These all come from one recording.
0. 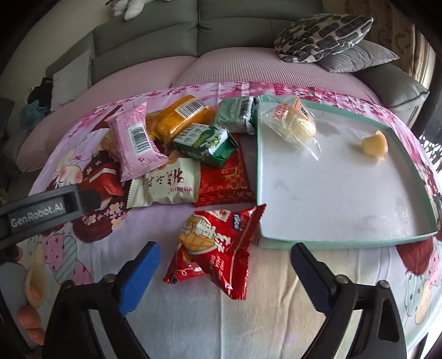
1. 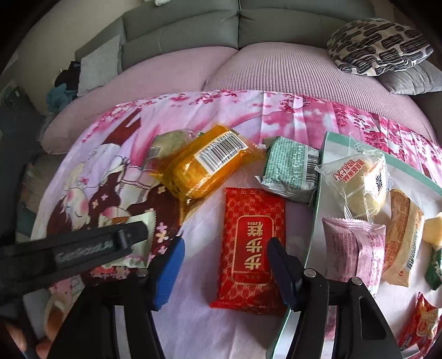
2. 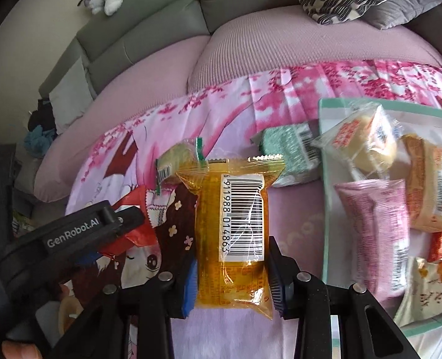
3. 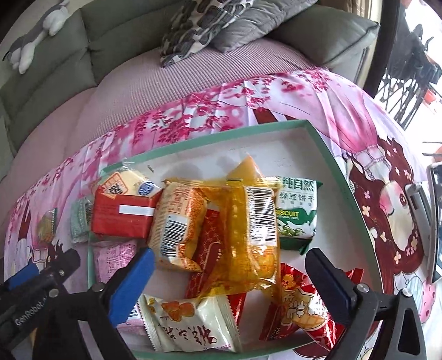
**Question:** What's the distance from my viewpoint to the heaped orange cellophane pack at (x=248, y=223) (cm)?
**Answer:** 12.3 cm or so.

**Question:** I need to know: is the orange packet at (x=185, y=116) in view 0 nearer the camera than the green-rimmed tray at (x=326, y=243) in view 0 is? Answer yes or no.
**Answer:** no

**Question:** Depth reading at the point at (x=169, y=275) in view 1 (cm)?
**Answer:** Maybe 8.3 cm.

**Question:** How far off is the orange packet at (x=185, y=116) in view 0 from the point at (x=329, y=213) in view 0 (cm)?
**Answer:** ~21.1 cm

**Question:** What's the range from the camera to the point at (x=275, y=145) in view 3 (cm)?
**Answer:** About 23.0 cm.

